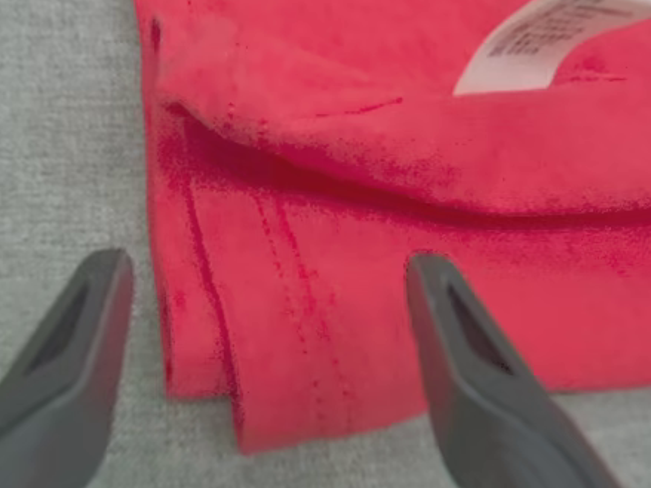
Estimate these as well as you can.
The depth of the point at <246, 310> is 5 inches.
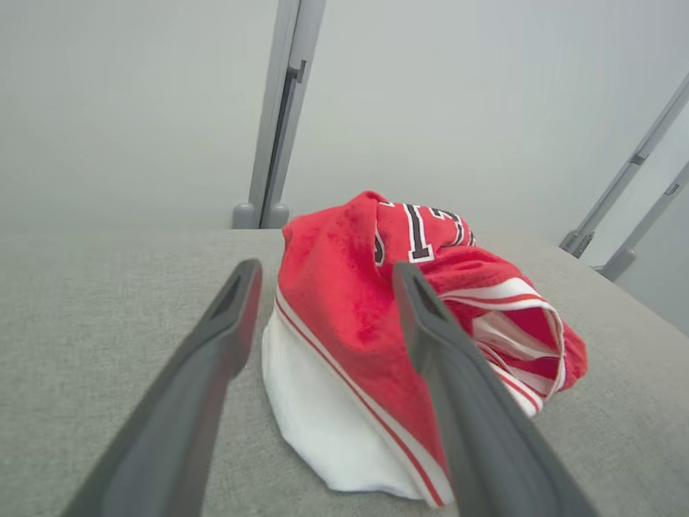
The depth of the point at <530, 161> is 36 inches.
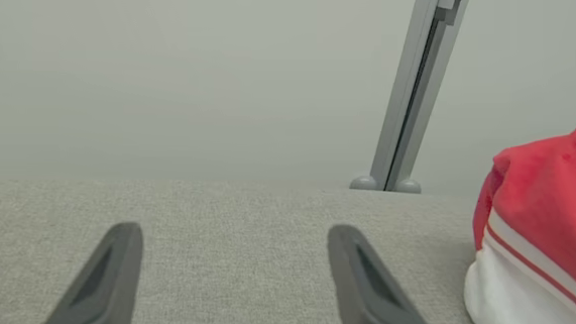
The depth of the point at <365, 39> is 27 inches.
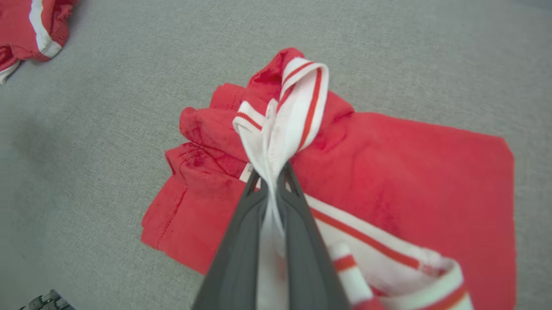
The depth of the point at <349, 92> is 8 inches.
